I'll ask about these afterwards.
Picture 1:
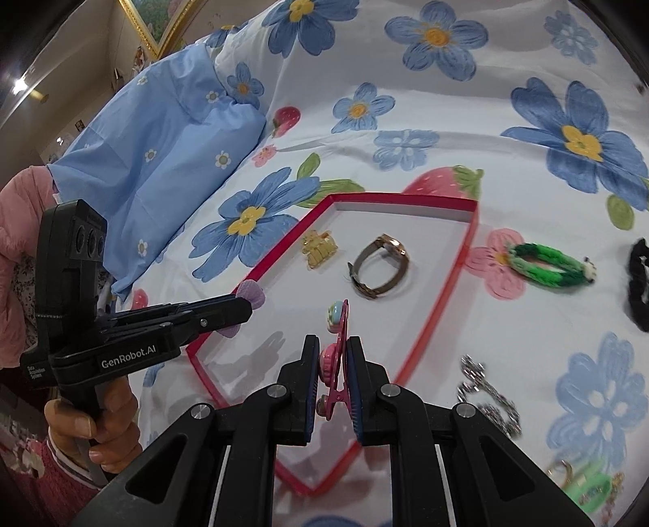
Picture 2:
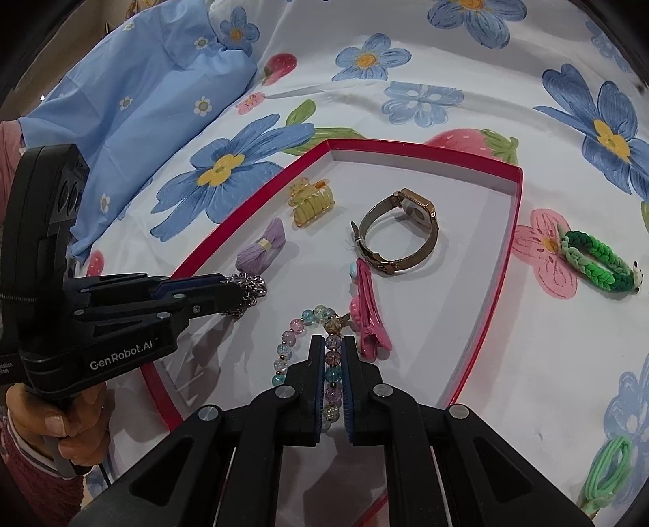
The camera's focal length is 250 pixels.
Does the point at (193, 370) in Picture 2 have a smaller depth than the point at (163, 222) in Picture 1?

Yes

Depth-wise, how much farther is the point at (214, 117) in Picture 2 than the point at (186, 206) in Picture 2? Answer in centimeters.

16.2

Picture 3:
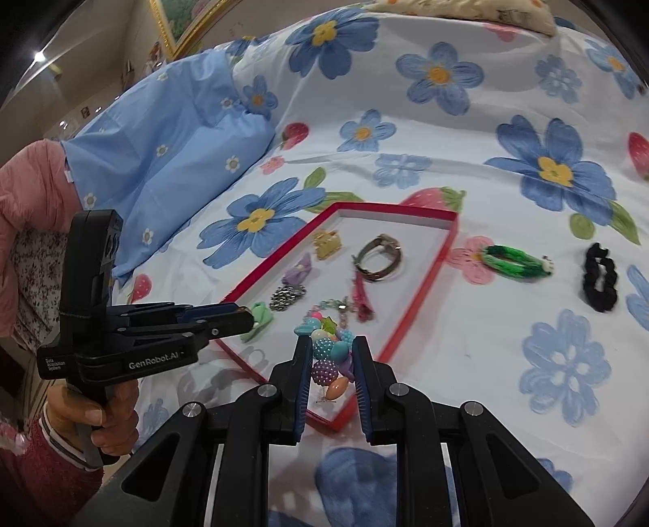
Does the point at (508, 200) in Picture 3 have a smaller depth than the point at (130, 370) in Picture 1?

No

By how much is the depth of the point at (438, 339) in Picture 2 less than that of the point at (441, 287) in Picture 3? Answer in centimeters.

12.2

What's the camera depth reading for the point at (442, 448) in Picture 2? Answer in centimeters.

6.0

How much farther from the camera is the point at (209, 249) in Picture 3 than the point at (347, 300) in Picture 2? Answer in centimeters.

30.9

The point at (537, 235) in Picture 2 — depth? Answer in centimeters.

13.6

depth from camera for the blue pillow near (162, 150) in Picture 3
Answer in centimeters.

62.0

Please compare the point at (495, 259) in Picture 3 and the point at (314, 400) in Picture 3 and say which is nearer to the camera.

point at (314, 400) in Picture 3

